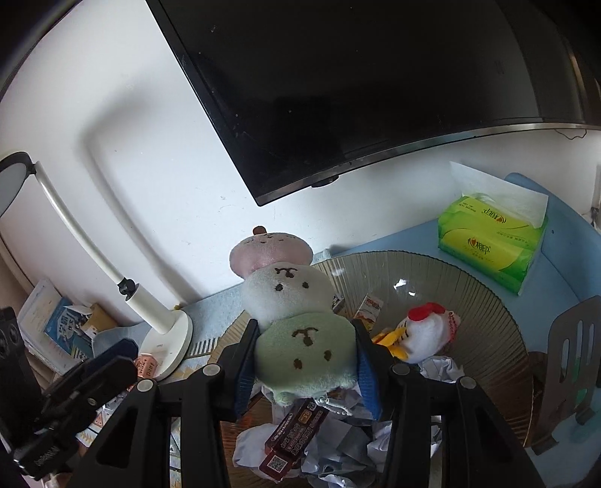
- range to the point at column 333, row 463: 0.133 meters.
- depth reading for the point at column 423, row 119: 0.154 meters.
- distance from camera to the point at column 285, row 223: 0.349 meters.
- 3D distance between the point at column 285, row 223 and the point at column 390, row 164: 0.178 meters.
- excess range of the point at column 179, row 321 relative to the point at column 302, row 169: 0.205 meters.
